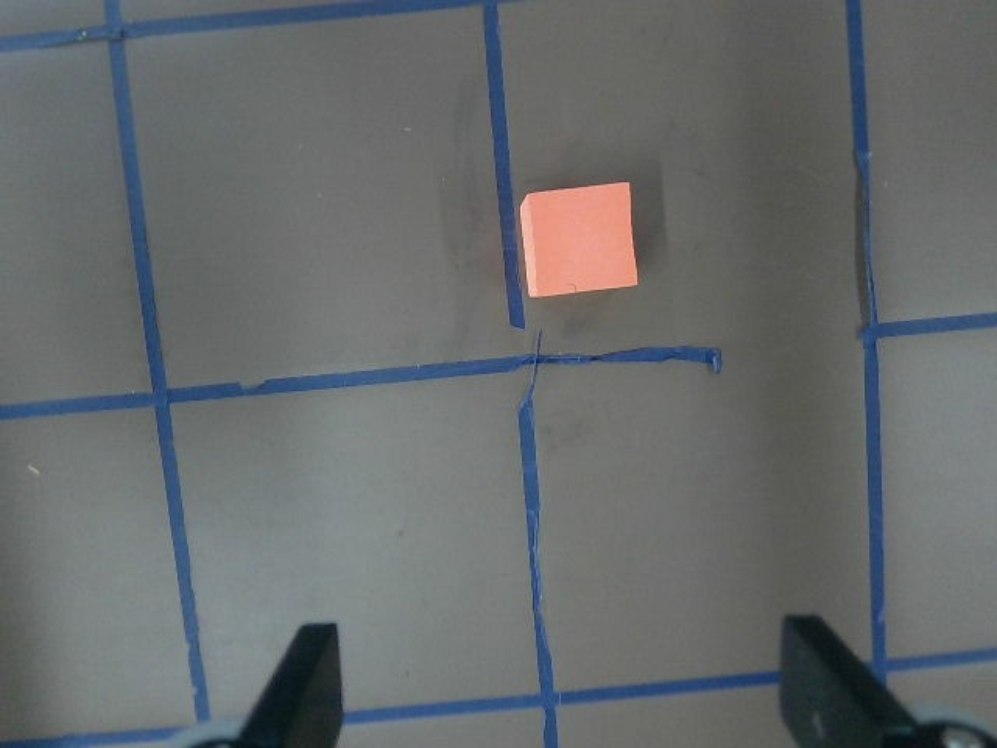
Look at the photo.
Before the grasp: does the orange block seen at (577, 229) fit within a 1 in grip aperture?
no
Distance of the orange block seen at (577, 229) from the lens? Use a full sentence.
Along the camera's viewing axis, the orange block seen at (577, 229) is 16.8 in out.
